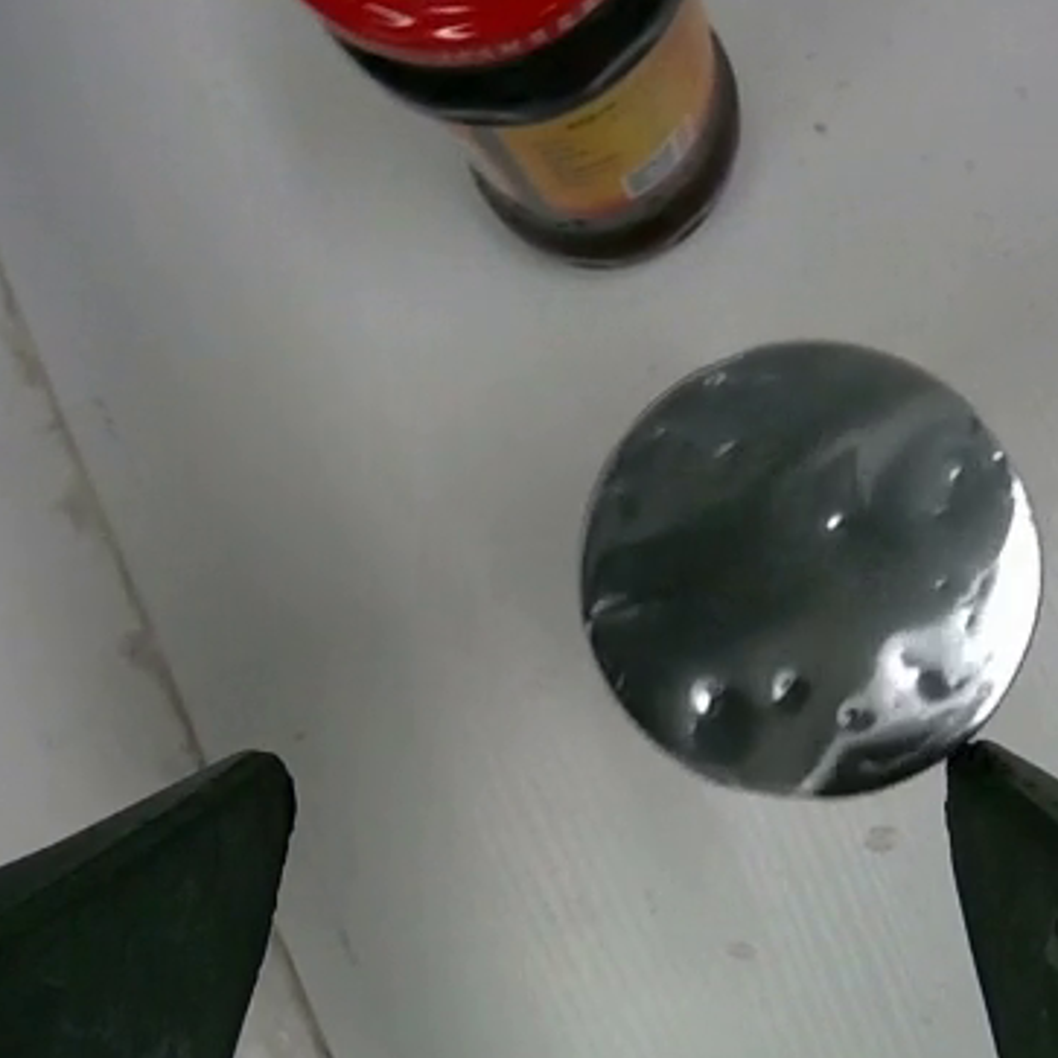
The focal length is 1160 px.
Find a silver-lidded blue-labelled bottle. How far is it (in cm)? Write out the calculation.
Location: (811, 566)
Opposite edges: (581, 569), (1041, 569)
Size in the image = 1041 - 581 = 460 px
Actual size ~ 5.7 cm
Depth = focal length * actual size / size in the image = 1160 * 5.7 / 460 = 14.4 cm
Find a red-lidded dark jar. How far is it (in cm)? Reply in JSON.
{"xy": [520, 33], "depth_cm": 16.0}
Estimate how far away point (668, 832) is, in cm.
29.4
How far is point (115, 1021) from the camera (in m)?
0.103
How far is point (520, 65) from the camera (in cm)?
16.9
